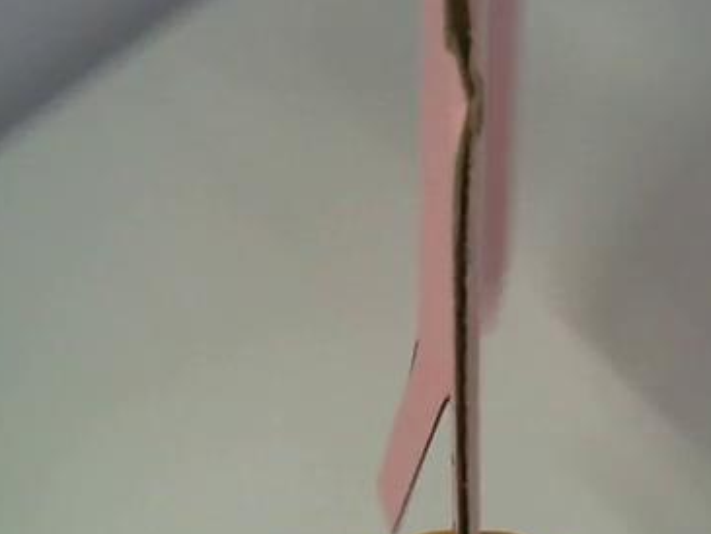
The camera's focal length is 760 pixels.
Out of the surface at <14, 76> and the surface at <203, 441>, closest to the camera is the surface at <203, 441>.
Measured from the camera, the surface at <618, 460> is 33.4cm away.
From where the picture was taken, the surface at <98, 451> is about 47.3cm away.
